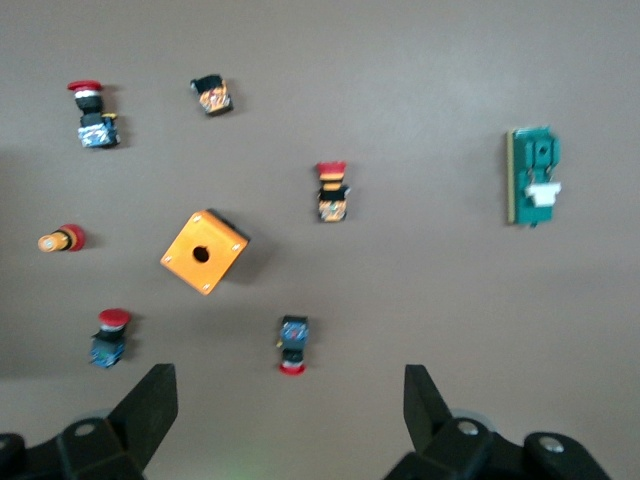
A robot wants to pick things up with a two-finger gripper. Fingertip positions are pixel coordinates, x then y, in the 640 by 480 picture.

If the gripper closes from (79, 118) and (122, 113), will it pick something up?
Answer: Yes

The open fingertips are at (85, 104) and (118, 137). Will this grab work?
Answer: No

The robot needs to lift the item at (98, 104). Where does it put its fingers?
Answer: [[93, 151], [108, 82]]

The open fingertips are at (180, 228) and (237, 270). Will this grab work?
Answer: Yes

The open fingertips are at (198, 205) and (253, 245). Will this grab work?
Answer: Yes

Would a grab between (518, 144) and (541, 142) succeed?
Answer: No

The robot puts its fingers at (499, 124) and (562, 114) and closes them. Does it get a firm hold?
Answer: No

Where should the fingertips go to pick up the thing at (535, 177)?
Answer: [[507, 180], [555, 174]]

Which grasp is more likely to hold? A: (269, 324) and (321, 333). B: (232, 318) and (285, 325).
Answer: A

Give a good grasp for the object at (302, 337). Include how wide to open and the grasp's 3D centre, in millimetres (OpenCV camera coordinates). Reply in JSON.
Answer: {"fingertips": [[271, 339], [312, 345]], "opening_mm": 59, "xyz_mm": [-44, 140, 553]}

